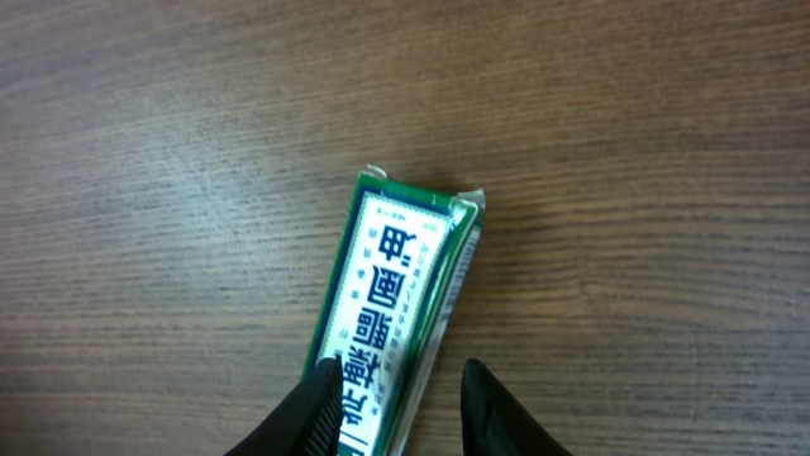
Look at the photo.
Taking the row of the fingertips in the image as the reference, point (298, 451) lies below it.
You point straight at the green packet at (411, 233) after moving 0 in to the right and 1 in up.
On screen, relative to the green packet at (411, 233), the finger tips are lower.
